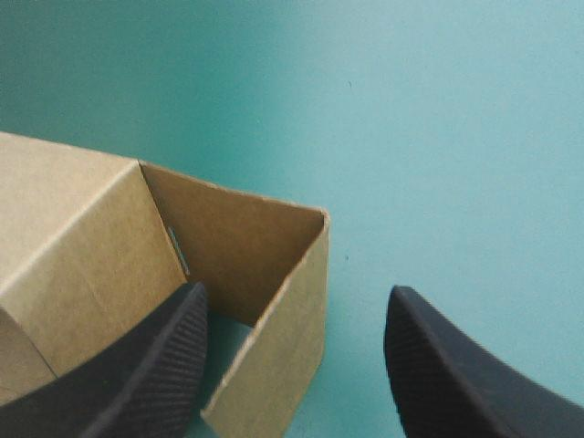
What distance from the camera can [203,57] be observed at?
1.537ft

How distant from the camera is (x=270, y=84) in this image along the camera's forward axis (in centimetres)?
44.8

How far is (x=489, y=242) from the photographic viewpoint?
1.221 feet

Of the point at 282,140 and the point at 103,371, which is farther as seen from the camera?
the point at 282,140

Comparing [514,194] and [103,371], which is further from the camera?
[514,194]

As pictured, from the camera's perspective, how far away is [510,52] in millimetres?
432

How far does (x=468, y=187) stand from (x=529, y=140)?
2.79 inches

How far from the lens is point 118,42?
0.487 meters

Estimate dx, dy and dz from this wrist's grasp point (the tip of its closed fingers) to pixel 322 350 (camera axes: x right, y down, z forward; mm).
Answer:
(23, 84, 222)

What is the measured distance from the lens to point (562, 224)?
1.219 ft

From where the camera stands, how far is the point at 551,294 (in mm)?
354

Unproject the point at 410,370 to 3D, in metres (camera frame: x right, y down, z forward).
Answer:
(0.026, 0.038, 0.101)

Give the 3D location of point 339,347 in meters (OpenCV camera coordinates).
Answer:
(0.038, 0.117, 0.355)

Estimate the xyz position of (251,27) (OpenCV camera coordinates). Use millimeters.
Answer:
(-42, -179, 476)

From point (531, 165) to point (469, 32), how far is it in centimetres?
14.8

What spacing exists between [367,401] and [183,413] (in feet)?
0.886

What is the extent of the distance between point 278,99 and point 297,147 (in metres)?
0.056

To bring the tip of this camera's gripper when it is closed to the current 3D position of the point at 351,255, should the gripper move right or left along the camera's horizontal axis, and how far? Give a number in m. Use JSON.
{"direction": "right", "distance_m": 0.050}

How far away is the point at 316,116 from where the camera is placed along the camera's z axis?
16.91 inches

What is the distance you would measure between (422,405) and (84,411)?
0.065m

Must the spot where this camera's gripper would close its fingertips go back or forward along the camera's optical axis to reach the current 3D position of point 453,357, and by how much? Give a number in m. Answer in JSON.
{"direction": "back", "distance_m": 0.038}

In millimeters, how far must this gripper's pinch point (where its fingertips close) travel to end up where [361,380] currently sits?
252

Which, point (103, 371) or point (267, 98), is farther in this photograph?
point (267, 98)

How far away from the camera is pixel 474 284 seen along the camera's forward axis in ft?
1.186

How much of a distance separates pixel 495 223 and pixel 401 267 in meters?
0.087
